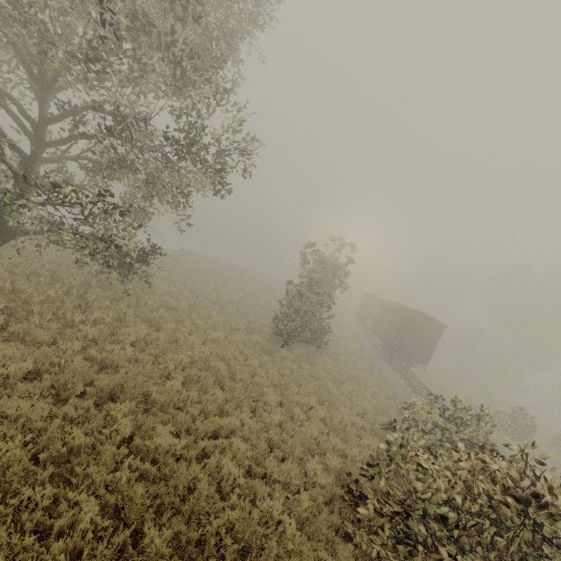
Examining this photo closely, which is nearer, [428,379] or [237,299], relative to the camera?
[237,299]

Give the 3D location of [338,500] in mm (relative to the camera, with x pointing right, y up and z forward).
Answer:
(1422, -5379, 6844)

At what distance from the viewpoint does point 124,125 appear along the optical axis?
7.55 m

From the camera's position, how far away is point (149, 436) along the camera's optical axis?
20.0 feet

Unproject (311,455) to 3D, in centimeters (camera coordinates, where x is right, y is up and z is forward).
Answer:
(92, -519, 833)

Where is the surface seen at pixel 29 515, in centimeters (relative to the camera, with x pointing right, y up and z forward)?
(-363, -341, 406)

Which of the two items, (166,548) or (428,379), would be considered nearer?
(166,548)

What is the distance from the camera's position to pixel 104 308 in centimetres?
1022

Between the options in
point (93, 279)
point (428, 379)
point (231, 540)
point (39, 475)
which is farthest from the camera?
point (428, 379)

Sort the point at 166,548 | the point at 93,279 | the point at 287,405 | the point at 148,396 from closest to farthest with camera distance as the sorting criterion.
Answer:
the point at 166,548
the point at 148,396
the point at 287,405
the point at 93,279

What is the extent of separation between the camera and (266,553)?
4.73 m

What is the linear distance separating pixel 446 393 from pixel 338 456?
2005 centimetres

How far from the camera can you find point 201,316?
610 inches

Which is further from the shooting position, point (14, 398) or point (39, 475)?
point (14, 398)

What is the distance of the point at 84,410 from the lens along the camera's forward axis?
5.82 meters

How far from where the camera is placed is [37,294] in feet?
29.9

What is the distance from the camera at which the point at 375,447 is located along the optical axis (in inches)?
356

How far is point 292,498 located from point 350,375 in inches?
425

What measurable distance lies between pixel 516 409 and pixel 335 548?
66.0 feet

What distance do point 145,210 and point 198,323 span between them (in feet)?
18.6
